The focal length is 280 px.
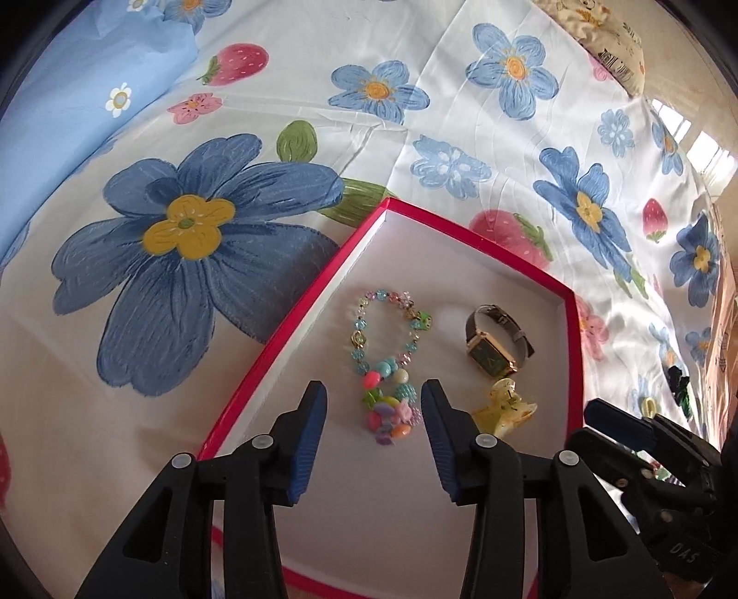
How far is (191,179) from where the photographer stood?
21.4cm

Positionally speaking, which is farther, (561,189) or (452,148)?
(561,189)

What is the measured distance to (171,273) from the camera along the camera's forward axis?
0.170 metres

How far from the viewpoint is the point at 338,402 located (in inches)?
6.45

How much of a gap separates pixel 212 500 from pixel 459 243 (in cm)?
26.7

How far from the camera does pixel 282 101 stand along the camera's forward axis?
0.950 feet

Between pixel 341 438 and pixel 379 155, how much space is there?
0.301 metres

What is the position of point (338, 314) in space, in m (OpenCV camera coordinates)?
(-0.025, -0.001, 0.198)

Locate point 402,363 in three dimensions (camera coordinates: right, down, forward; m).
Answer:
(0.019, 0.032, 0.187)

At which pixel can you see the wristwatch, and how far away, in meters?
[495, 343], 0.184 meters

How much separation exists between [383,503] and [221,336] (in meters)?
0.138

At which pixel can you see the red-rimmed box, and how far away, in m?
(295, 318), 0.167 m

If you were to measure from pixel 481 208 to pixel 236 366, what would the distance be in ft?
1.025

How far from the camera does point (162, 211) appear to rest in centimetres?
19.0

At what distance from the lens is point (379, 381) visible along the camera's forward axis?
16.9cm

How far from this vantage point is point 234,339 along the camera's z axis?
0.160 metres

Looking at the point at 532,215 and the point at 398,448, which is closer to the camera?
the point at 398,448

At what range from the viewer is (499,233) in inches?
11.61

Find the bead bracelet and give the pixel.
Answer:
(384,357)

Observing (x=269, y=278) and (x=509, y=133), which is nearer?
(x=269, y=278)
